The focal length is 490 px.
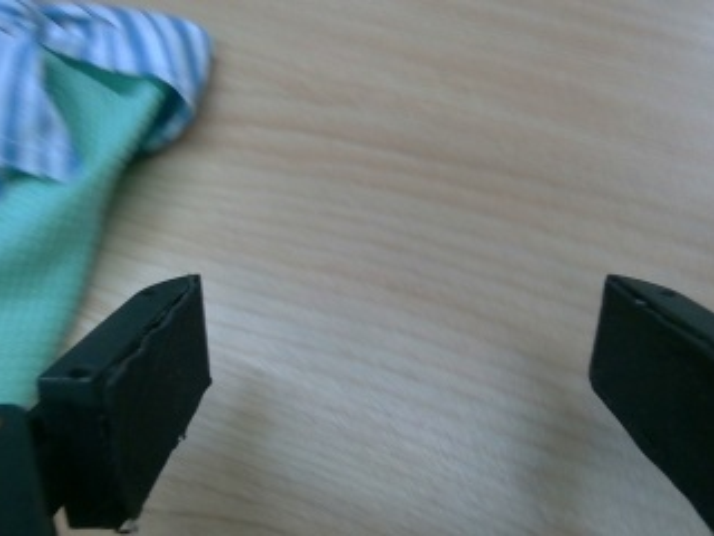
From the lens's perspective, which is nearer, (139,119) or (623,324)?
(623,324)

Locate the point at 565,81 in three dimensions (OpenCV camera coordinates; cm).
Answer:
(6.8, -6.1, 15.7)

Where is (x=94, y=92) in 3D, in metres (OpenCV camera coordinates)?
(-0.076, -0.051, 0.140)

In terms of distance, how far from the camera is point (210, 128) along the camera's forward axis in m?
0.153

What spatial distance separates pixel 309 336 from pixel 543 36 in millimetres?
134

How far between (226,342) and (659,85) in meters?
0.155

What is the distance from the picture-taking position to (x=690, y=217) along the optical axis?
0.130 metres

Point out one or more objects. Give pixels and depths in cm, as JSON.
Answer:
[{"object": "striped collar", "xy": [23, 77], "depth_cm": 13.1}]

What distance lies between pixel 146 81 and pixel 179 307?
0.090 metres

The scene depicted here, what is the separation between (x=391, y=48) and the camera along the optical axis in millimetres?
169

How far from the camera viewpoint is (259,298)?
0.124 m

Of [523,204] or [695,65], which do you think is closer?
[523,204]

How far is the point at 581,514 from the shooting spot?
98mm

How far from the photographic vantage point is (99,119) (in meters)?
0.138

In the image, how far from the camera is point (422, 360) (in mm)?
114

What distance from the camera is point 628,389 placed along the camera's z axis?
8.1 centimetres

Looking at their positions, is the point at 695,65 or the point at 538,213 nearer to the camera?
the point at 538,213
